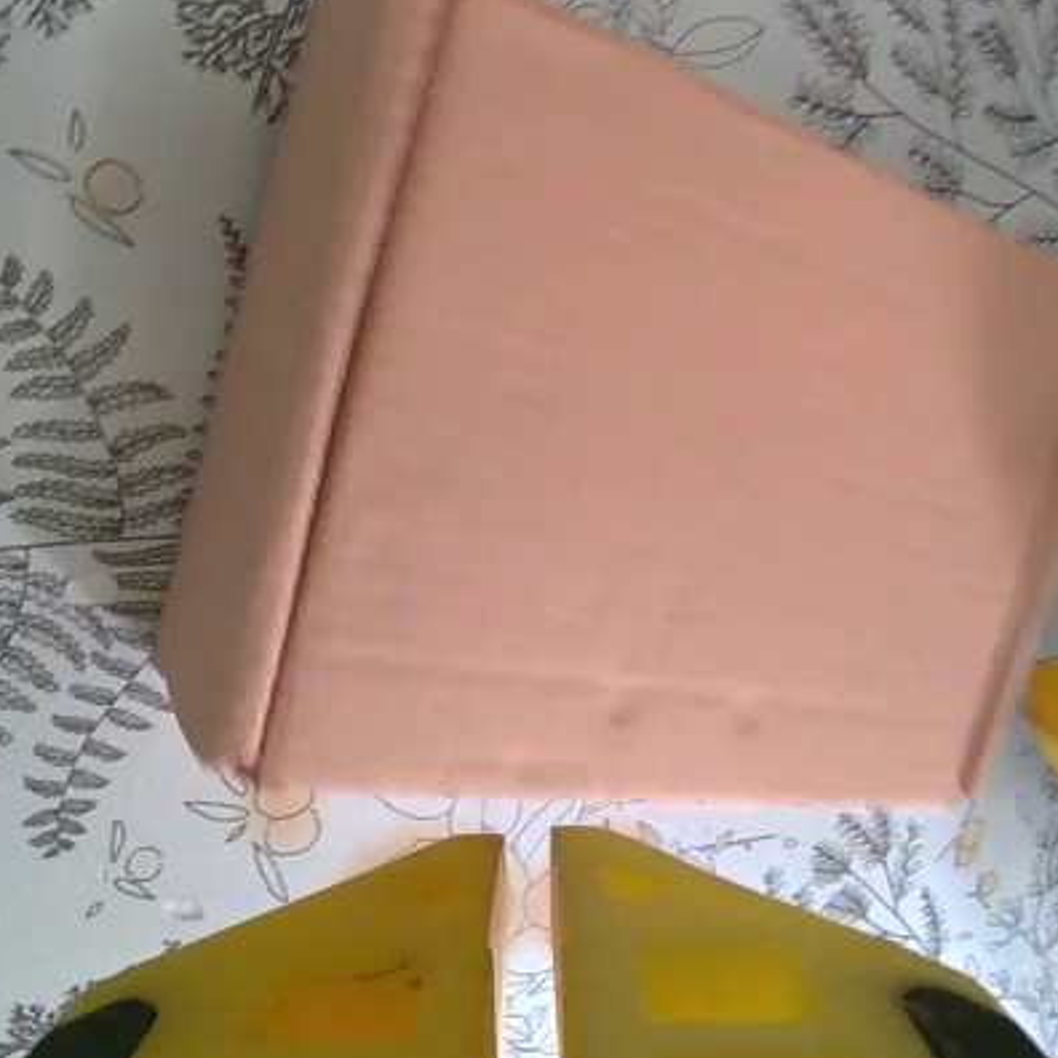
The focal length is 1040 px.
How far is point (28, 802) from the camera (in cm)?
15.6
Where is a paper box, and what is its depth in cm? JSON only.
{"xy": [663, 394], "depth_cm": 14.4}
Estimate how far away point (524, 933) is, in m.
0.209
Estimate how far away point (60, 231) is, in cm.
14.3
